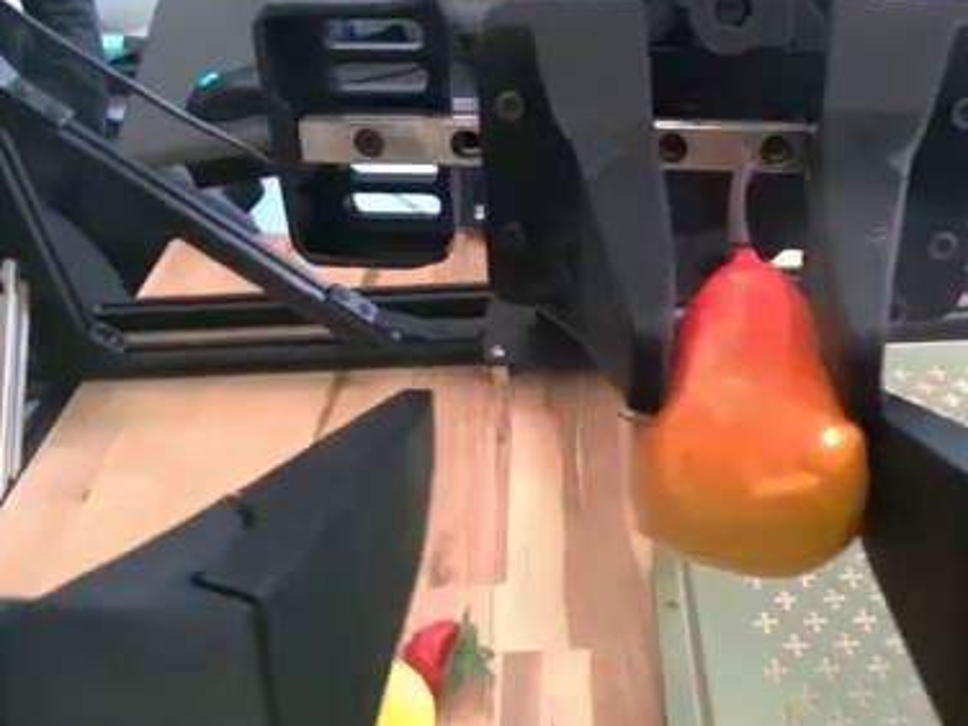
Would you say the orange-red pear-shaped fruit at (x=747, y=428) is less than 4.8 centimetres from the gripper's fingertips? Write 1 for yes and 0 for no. 1
